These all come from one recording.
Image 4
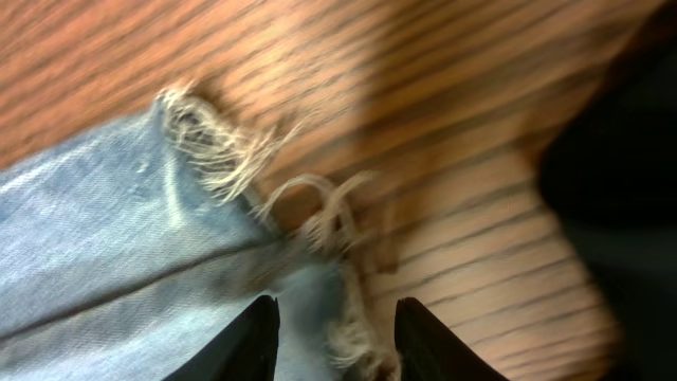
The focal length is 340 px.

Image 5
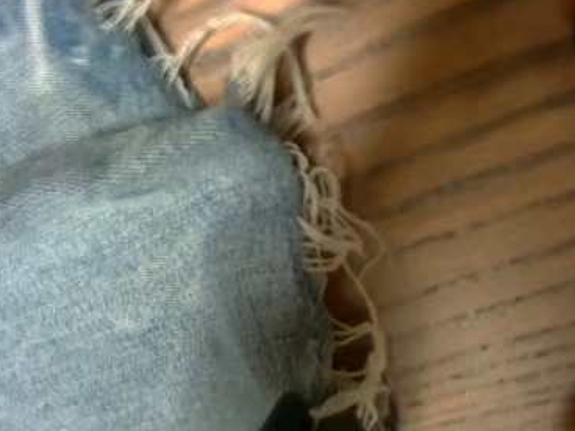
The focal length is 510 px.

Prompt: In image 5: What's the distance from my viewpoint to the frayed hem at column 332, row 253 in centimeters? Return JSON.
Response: {"value_cm": 11.0}

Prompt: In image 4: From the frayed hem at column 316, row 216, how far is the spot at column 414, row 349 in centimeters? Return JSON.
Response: {"value_cm": 4.4}

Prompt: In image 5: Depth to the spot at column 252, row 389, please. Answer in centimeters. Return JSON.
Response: {"value_cm": 12.2}

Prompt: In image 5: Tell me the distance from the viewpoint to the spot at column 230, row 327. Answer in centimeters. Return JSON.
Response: {"value_cm": 11.7}

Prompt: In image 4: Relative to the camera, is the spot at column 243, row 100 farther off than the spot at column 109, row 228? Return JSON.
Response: {"value": false}

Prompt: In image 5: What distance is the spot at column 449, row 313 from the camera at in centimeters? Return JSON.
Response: {"value_cm": 11.2}

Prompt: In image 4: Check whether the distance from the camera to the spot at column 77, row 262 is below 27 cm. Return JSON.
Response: {"value": true}

